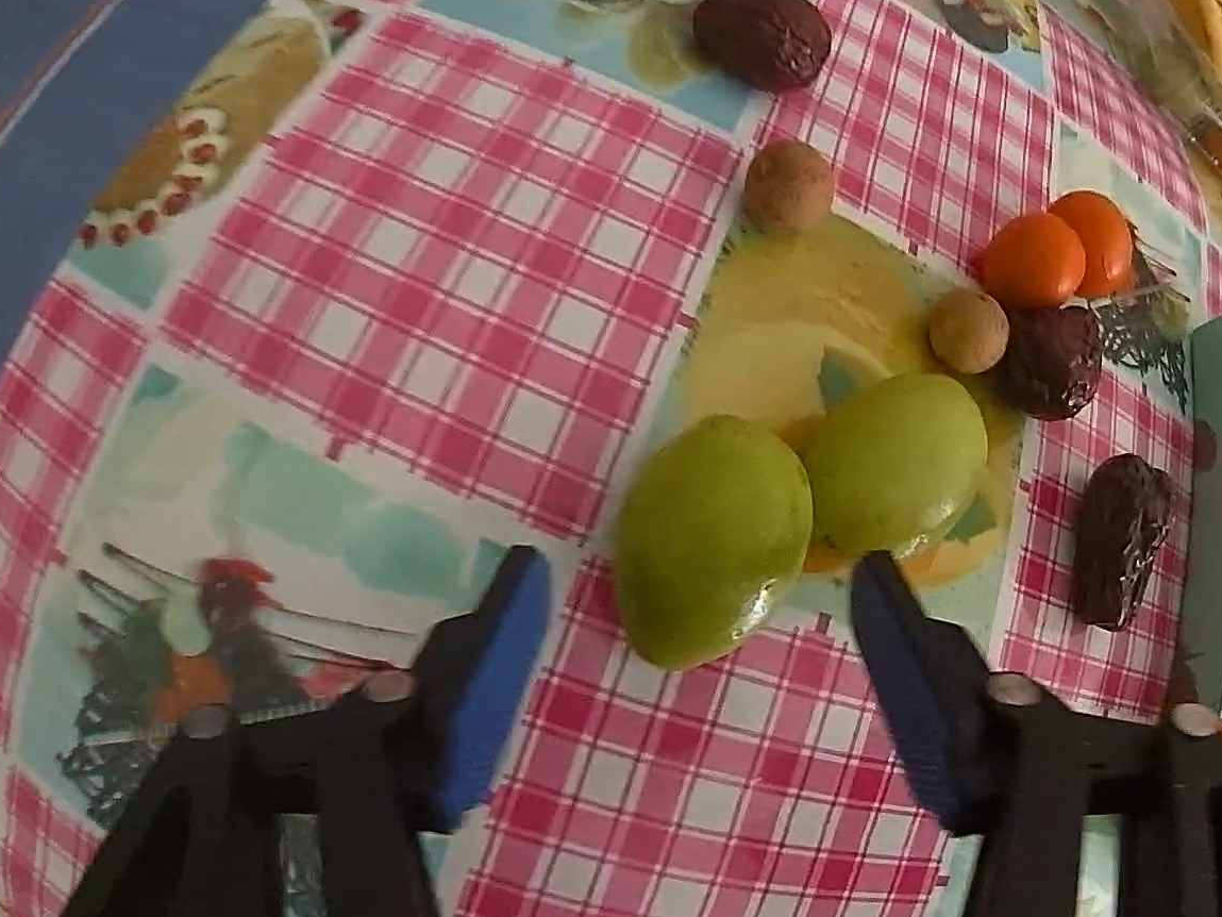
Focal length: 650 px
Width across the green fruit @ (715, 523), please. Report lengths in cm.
3.6 cm
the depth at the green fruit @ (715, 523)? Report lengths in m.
0.119 m
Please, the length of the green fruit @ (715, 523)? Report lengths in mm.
51 mm
